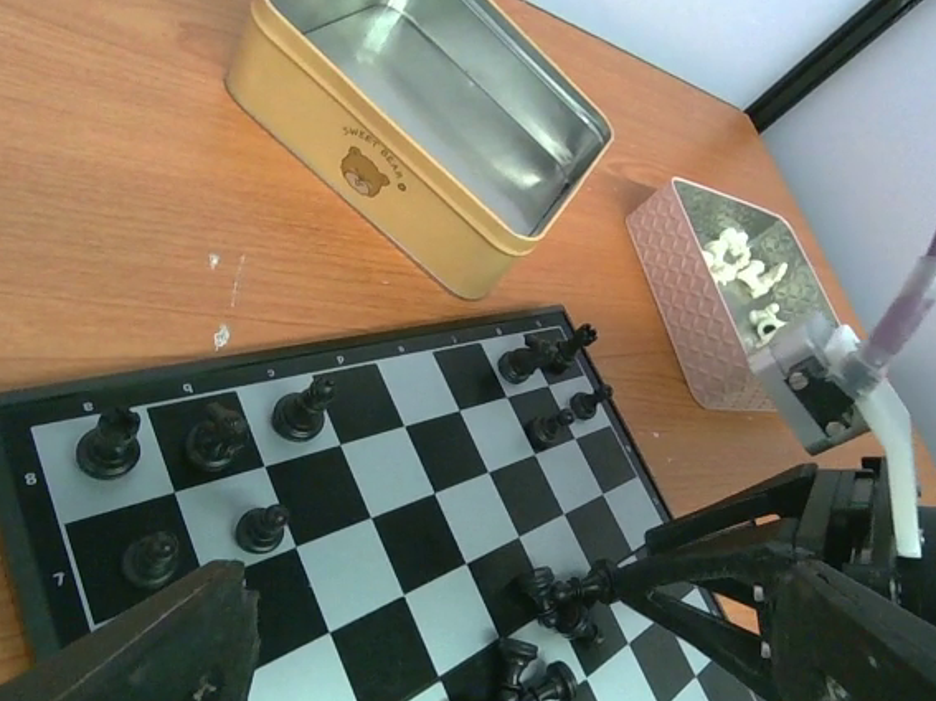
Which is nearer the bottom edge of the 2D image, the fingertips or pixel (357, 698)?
pixel (357, 698)
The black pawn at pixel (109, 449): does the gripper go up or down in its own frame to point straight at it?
down
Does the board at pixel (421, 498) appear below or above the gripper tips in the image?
above
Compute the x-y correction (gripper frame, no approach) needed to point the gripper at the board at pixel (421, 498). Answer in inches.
left 1.5; down 3.5
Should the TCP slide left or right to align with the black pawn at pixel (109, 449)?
left
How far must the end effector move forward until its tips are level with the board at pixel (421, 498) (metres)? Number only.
0.148
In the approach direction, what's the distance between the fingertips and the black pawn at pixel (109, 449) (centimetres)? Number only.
9.1
